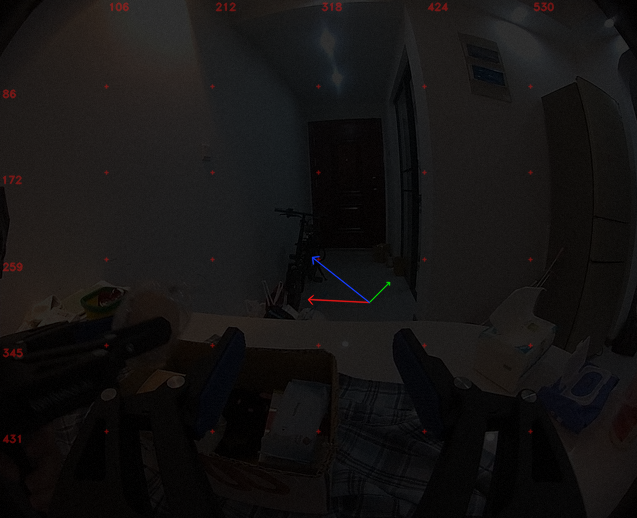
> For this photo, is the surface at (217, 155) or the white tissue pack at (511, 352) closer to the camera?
The white tissue pack at (511, 352).
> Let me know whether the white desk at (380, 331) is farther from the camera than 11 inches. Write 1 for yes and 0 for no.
1
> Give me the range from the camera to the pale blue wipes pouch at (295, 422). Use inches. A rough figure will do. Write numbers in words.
Seven inches.
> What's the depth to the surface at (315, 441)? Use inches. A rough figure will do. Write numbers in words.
Six inches.
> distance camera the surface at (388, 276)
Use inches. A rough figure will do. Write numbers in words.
One hundred fifteen inches.
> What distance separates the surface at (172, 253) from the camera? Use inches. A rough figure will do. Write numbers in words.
Forty inches.
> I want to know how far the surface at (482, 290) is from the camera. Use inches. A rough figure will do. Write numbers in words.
Fifty-five inches.
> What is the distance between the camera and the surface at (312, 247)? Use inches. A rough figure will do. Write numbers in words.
One hundred inches.
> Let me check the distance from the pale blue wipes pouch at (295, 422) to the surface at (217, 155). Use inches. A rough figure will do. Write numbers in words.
Sixty inches.
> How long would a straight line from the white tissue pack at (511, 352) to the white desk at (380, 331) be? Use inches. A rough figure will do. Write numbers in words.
Ten inches.
